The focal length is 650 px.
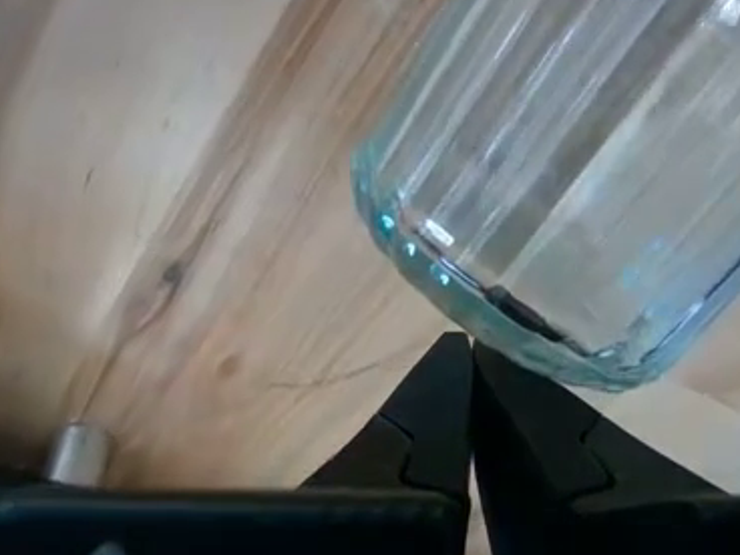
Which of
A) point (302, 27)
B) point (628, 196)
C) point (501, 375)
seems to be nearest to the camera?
point (501, 375)

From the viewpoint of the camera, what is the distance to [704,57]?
0.125m

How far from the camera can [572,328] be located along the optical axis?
149 millimetres

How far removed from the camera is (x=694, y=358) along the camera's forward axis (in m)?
0.181

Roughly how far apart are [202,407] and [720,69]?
142mm

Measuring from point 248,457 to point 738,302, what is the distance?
0.459ft

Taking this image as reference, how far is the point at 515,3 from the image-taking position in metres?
0.117

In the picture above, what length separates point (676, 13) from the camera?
0.120 m

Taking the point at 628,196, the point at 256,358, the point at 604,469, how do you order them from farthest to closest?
1. the point at 256,358
2. the point at 628,196
3. the point at 604,469

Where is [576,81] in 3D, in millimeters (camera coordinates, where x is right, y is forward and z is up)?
(41, 126, 39)

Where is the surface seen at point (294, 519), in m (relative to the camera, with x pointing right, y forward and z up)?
(-0.004, 0.035, -0.013)

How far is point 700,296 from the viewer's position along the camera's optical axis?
15.0cm

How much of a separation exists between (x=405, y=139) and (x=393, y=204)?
1.4 cm

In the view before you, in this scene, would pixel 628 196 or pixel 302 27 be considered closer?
pixel 302 27

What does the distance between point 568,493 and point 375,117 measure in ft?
0.287

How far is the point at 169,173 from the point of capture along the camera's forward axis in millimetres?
130

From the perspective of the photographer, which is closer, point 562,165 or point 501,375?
point 501,375

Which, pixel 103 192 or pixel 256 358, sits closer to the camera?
pixel 103 192

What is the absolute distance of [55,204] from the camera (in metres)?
0.131

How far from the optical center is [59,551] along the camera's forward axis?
0.036 meters

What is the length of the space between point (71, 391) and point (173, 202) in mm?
57

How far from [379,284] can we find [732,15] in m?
0.093

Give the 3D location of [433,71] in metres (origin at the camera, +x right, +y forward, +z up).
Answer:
(0.012, 0.124, 0.040)
